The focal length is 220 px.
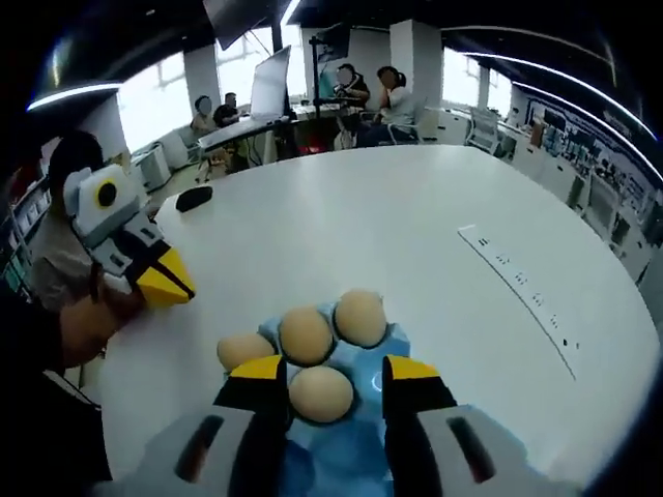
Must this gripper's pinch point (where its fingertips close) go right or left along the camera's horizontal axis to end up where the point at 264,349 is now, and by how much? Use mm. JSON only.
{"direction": "left", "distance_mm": 63}

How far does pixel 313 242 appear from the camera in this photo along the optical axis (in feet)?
0.957

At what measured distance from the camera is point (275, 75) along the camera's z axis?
0.473 metres

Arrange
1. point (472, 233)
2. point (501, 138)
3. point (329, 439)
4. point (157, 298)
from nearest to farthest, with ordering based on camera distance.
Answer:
point (329, 439)
point (157, 298)
point (472, 233)
point (501, 138)

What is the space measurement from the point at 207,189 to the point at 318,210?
0.929 ft

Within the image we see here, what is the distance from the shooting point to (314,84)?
4.449 feet

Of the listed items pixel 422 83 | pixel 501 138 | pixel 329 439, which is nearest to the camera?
pixel 329 439

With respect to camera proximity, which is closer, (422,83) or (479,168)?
(479,168)

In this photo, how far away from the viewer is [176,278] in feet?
0.458

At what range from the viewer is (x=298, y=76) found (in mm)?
2923

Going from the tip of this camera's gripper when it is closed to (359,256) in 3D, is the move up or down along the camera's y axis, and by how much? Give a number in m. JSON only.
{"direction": "up", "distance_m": 0.056}

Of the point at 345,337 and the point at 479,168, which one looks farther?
the point at 479,168

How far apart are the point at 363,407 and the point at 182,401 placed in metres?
0.170

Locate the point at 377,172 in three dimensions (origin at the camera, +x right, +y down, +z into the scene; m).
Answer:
(0.096, -0.192, 0.463)

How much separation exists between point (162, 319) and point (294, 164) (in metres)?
0.480

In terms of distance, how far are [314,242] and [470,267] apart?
21.1 cm

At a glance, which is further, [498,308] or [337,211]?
[337,211]

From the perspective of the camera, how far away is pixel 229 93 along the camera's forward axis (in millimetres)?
2540

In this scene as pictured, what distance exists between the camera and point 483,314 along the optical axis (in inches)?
7.56

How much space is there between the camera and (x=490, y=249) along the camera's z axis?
265mm

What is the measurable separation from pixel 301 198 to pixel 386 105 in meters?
1.792

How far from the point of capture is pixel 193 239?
12.52 inches

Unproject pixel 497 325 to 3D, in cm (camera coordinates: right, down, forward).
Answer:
(17.5, 7.4, 17.9)

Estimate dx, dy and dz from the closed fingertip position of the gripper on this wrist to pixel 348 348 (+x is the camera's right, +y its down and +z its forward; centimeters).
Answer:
(-0.2, 1.0, 1.9)

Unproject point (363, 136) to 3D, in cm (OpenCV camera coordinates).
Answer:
(24.5, -106.1, 169.8)

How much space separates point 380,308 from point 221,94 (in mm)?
4553

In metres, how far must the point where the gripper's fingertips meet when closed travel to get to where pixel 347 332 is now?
0.027
